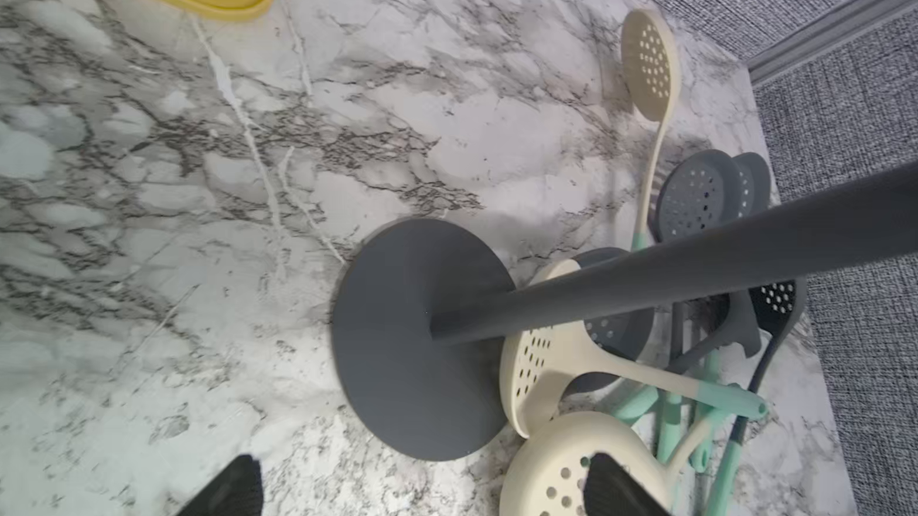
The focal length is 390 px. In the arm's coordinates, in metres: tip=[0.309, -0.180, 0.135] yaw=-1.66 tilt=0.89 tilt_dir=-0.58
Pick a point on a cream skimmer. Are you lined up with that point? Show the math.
Cream skimmer: pixel (542, 493)
Going straight down, the gripper lands at: (295, 420)
Gap right in the image ~ 0.127 m
Gap up in the image ~ -0.039 m
Image right, in the arm's axes = (cos(yaw), sin(yaw)) = (cos(-1.66), sin(-1.66)) = (-0.089, -0.996)
Image up, in the arm's axes = (-sin(yaw), cos(yaw)) = (0.996, -0.089)
Move = gap right * image right + gap up * image up = 0.127 * (-0.089, -0.996) + (-0.039) * (0.996, -0.089) = (-0.050, -0.123) m
New position = tip + move = (0.309, -0.180) + (-0.050, -0.123) = (0.259, -0.303) m
Distance to move = sqrt((-0.050)**2 + (-0.123)**2) = 0.133 m
Lined up (within 0.02 m)? 0.133 >= 0.02, so no
